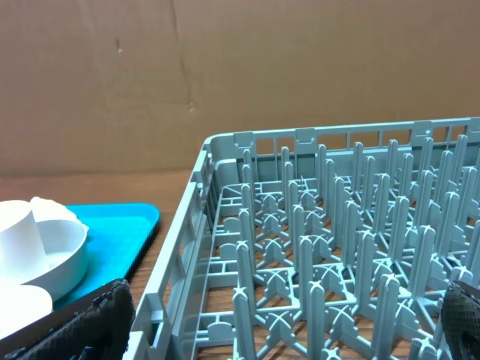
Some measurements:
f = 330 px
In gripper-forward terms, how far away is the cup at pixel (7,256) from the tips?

0.174 meters

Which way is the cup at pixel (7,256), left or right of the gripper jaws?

Left

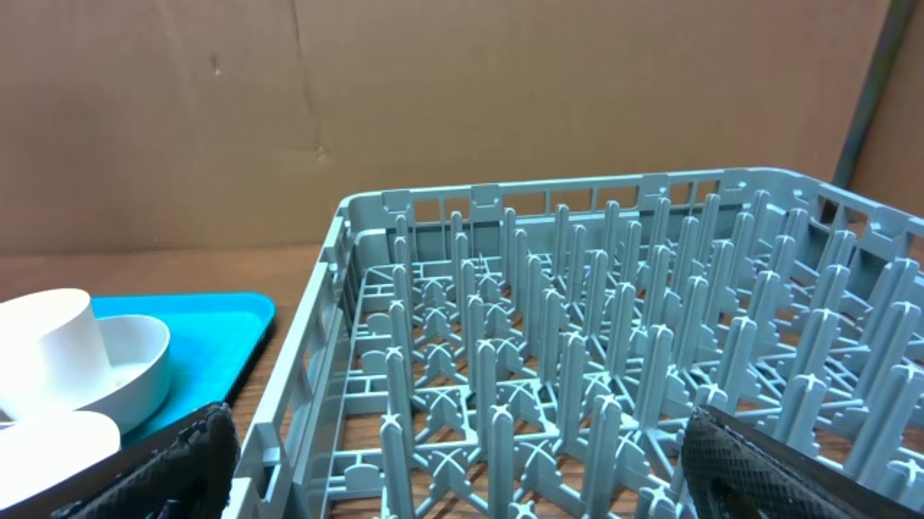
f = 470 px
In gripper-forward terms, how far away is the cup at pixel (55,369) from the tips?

0.174 meters

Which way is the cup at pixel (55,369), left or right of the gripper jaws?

Left

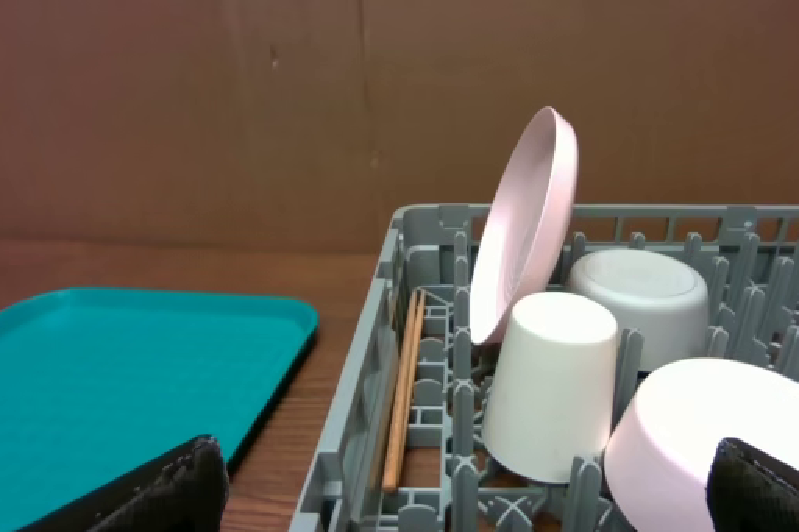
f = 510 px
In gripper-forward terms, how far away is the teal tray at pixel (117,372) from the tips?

0.269 meters

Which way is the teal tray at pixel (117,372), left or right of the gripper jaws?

Left

